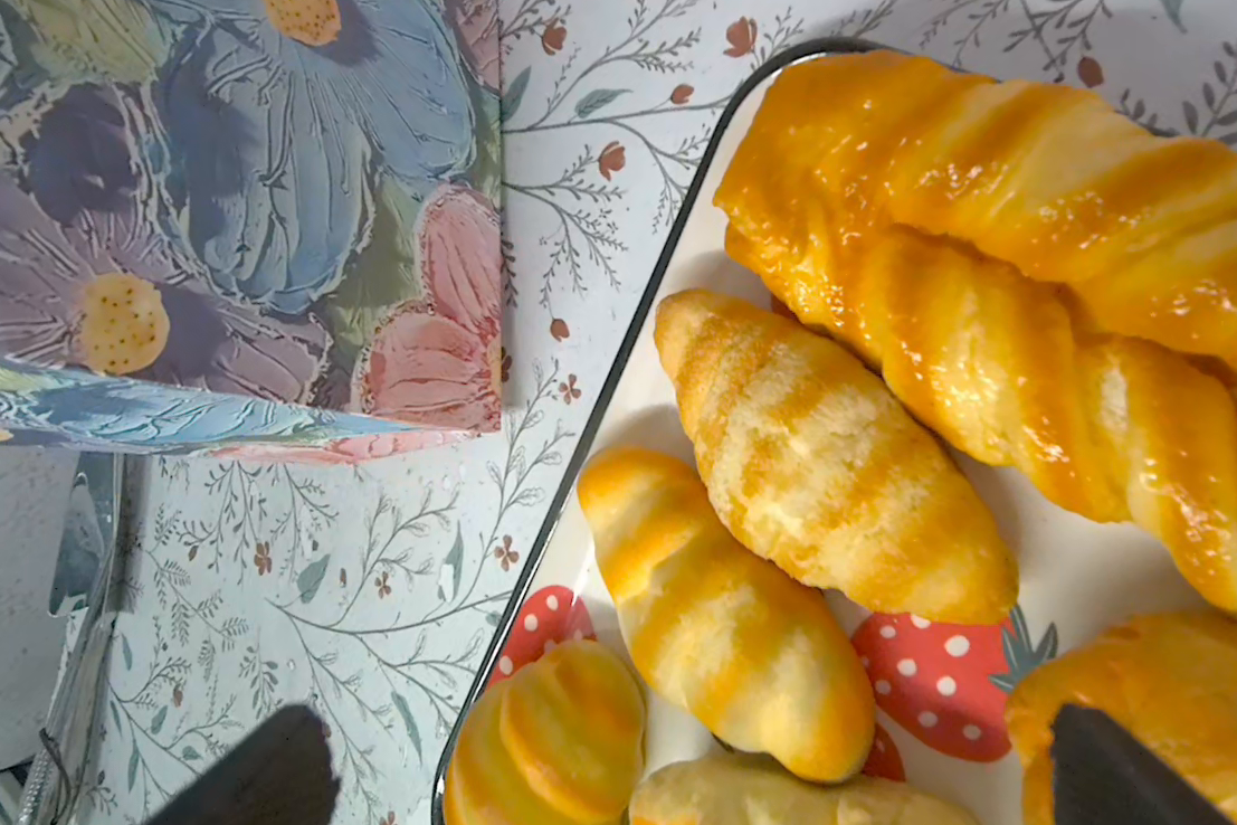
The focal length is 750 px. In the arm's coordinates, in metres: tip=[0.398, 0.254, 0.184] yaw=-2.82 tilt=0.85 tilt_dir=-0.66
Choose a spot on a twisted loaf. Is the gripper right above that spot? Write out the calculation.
Twisted loaf: at (1197, 348)
Spot straight below the gripper: (965, 619)
Offset right in the image ~ 0.061 m
Offset up in the image ~ 0.064 m
Image right, in the arm's axes = (cos(yaw), sin(yaw)) = (cos(-2.82), sin(-2.82)) = (-0.949, -0.316)
Image up, in the arm's axes = (-sin(yaw), cos(yaw)) = (0.316, -0.949)
Move = offset right * image right + offset up * image up = 0.061 * (-0.949, -0.316) + 0.064 * (0.316, -0.949) = (-0.038, -0.080) m
Goal = tip + move = (0.398, 0.254) + (-0.038, -0.080) = (0.360, 0.174) m
Distance to move = sqrt((-0.038)**2 + (-0.080)**2) = 0.089 m
Lined up (within 0.02 m)? 0.089 >= 0.02, so no
